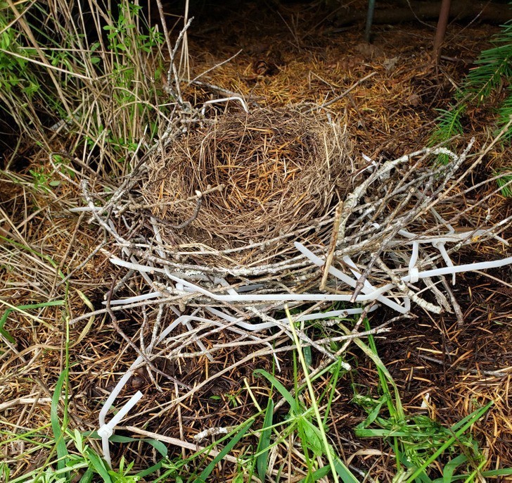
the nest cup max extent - 14.3 cm.
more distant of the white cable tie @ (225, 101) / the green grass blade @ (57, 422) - The white cable tie.
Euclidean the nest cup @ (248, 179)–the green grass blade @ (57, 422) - 20.7 cm.
